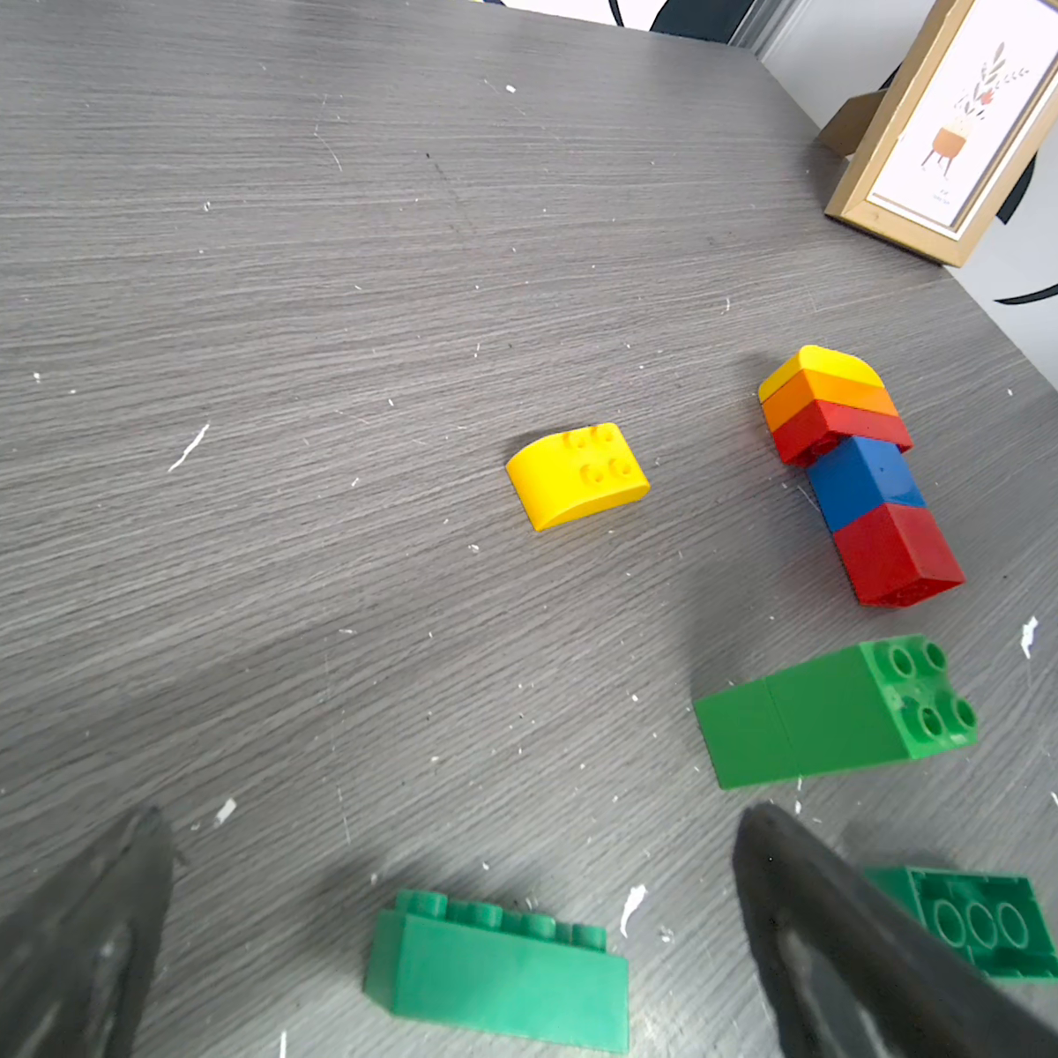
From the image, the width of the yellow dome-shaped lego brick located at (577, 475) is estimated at 3.4 cm.
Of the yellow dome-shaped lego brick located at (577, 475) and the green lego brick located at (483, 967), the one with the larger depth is the yellow dome-shaped lego brick.
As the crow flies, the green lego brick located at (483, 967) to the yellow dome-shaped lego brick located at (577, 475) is 16.4 cm.
